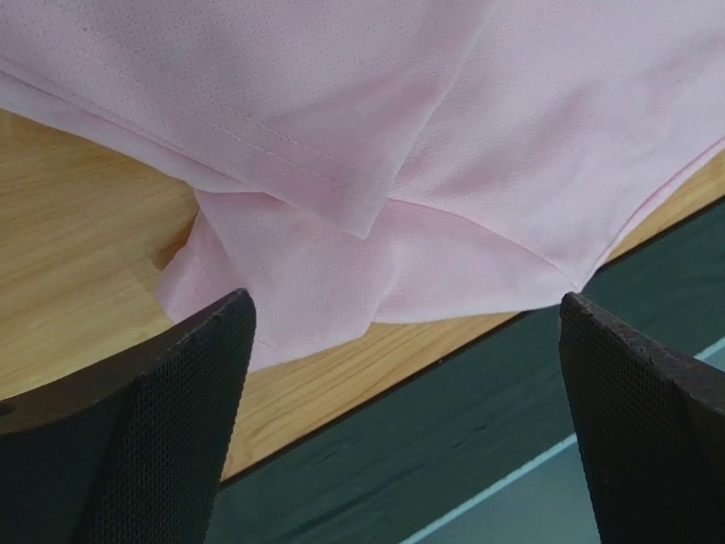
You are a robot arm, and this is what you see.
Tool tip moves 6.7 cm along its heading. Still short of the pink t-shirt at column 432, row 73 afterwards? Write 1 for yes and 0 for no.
1
